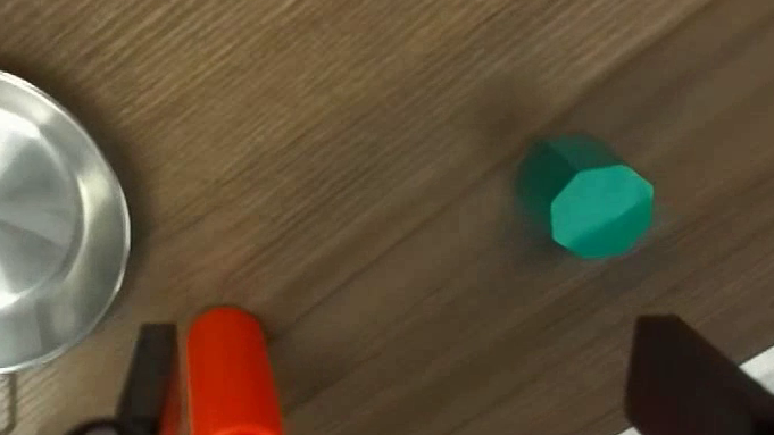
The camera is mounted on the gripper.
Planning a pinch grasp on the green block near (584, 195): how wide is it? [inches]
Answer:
1.5 inches
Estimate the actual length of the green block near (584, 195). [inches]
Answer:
2.2 inches
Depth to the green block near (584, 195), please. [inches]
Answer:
12.3 inches
